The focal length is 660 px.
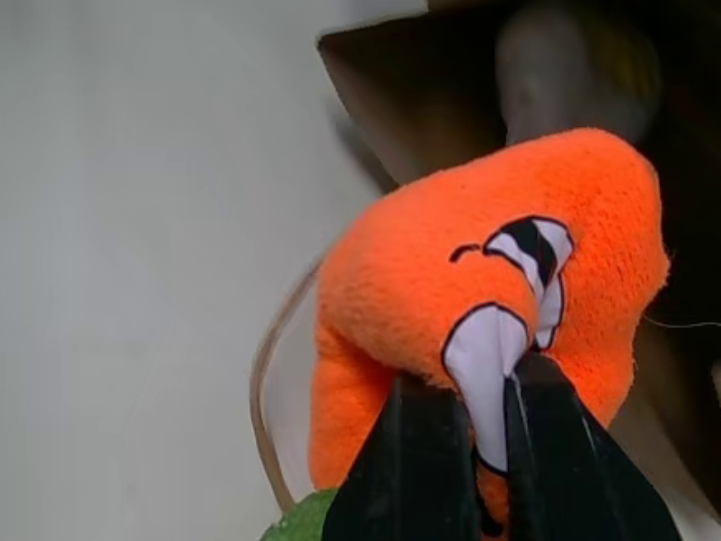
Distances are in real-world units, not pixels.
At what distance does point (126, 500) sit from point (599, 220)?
16.7 cm

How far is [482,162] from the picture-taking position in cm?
11.3

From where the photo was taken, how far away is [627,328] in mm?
111

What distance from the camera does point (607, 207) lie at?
10.3 centimetres

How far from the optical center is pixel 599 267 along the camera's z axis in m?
0.103

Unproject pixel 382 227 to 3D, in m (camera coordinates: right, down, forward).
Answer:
(0.003, -0.006, 0.097)

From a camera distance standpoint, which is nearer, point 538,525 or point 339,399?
point 538,525

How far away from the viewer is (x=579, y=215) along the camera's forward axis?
0.333 ft

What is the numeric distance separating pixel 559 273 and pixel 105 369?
0.563ft

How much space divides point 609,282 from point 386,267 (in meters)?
0.039

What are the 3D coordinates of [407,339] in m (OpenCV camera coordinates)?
(0.006, 0.009, 0.084)

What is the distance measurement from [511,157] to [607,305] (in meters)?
0.030

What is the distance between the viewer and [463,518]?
63 millimetres

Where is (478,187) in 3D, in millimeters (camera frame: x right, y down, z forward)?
(19, -13, 105)

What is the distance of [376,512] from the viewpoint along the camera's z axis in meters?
0.065

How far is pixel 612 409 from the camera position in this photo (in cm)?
11.3

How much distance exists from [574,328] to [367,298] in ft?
0.124

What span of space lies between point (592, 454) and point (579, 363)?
0.133 feet

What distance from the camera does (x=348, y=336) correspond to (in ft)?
0.317
